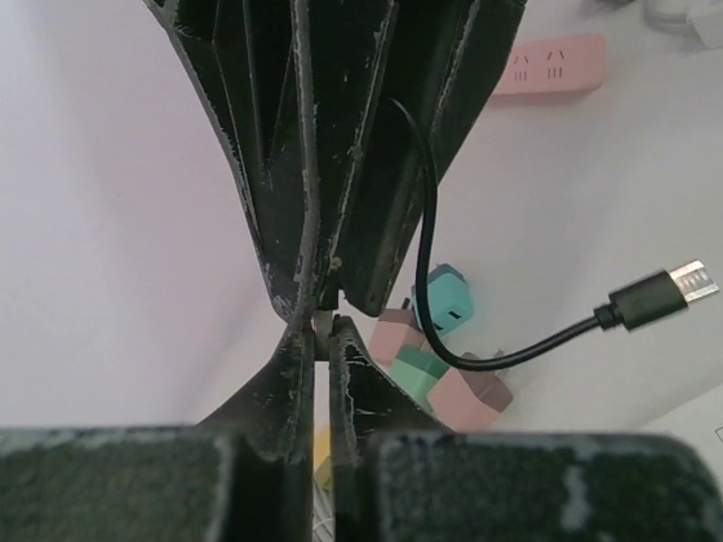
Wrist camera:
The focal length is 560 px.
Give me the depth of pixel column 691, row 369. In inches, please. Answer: 11.9
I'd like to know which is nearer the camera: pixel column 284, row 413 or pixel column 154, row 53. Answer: pixel column 284, row 413
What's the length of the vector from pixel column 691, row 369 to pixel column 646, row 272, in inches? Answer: 2.8
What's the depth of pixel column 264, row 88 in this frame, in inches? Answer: 4.8
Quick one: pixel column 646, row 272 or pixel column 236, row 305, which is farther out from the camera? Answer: pixel column 236, row 305
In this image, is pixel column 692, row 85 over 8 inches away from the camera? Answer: yep
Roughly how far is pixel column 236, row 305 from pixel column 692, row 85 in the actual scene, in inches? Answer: 21.7
